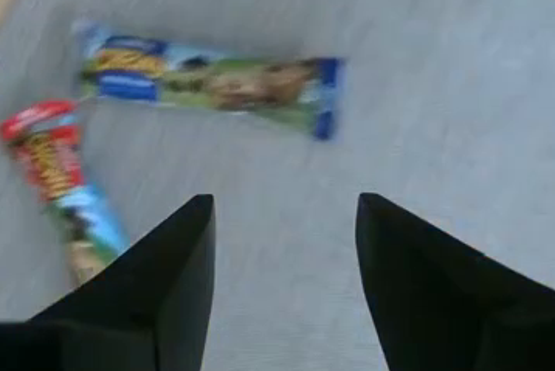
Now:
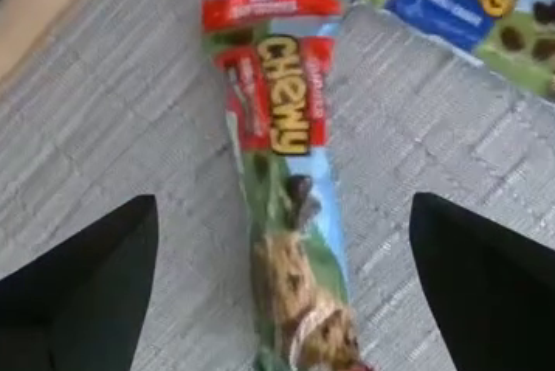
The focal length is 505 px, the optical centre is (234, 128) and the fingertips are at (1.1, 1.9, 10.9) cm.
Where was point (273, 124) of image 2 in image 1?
[43, 183]
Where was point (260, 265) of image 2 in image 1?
[69, 269]
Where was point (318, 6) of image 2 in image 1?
[58, 109]
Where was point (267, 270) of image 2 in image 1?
[73, 270]
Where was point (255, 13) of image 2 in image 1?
[26, 124]
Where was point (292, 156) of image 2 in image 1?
[60, 197]
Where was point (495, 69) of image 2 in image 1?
[183, 104]
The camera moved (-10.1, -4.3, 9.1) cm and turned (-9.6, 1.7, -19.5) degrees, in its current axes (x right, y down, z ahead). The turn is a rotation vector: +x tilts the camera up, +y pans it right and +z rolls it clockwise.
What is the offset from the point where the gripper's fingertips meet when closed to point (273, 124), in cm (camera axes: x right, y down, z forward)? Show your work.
In image 1: (43, 183)
Lens distortion: small
Corrected for the turn = (43, 183) rotated by (9.6, -1.7, 19.5) degrees = (31, 29)
Disparity in x = 31 - 273 = -242 px
Pixels from centre = 31 - 234 = -203 px
Depth = (focal length × move right - pixels from centre × move ahead) / disparity = (505 × (-10.1) - (-203) × 9.1) / (-242) = (-5100.5 - (-1847.3)) / (-242) = -3253.2 / (-242) = 13.4 cm
Right of the camera = (x - centre x) × depth / focal length = (273 - 234) × 13.4 / 505 = 1.0 cm
Down from the camera = (y - centre y) × depth / focal length = (124 - 128) × 13.4 / 505 = -0.1 cm
From the fingertips = (right, down, depth) - fingertips = (1.0, -0.1, 13.4) - (1.1, 1.9, 10.9) = (-0.1, -2.0, 2.5) cm
Between the fingers? no
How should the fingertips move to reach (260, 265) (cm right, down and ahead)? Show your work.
In image 1: (69, 269)
Lens distortion: small
Corrected for the turn = (69, 269) rotated by (9.6, -1.7, 19.5) degrees = (33, 120)
Disparity in x = 33 - 260 = -227 px
Pixels from centre = 33 - 234 = -201 px
Depth = (focal length × move right - pixels from centre × move ahead) / disparity = (505 × (-10.1) - (-201) × 9.1) / (-227) = (-5100.5 - (-1829.1)) / (-227) = -3271.4 / (-227) = 14.4 cm
Right of the camera = (x - centre x) × depth / focal length = (260 - 234) × 14.4 / 505 = 0.7 cm
Down from the camera = (y - centre y) × depth / focal length = (265 - 128) × 14.4 / 505 = 3.9 cm
From the fingertips = (right, down, depth) - fingertips = (0.7, 3.9, 14.4) - (1.1, 1.9, 10.9) = (-0.4, 2.0, 3.5) cm
Between the fingers? no
